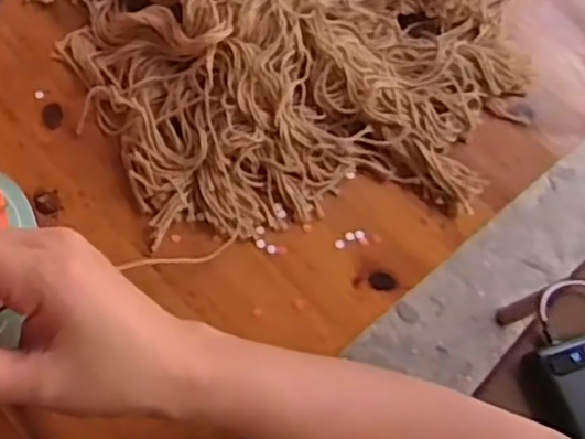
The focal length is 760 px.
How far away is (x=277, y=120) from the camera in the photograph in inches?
17.97

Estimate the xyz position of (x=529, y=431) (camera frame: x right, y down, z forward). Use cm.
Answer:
(11.4, 10.6, 41.5)

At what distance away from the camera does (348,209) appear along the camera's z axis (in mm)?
477

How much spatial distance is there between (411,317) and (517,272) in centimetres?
18.1

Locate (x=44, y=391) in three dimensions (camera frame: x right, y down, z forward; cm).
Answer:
(-9.4, 6.5, 27.4)

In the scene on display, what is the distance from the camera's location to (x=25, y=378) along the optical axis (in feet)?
0.884

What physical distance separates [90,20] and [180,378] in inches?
10.64

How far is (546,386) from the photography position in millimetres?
773

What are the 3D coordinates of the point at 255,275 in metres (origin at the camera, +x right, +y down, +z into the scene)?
(-0.024, 0.033, 0.455)

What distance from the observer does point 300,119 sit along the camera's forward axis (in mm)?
465

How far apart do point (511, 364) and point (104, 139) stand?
1.639 feet

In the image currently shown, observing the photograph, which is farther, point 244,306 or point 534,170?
point 534,170

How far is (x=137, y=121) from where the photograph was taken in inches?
17.61

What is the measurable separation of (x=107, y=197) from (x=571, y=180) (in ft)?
3.317

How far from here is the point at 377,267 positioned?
0.471 metres

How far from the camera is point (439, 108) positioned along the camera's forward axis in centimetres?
49.5

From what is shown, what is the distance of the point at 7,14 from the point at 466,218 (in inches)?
12.63

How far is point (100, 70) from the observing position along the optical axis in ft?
1.517

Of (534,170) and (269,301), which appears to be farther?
(534,170)

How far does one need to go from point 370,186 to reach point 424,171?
0.109ft
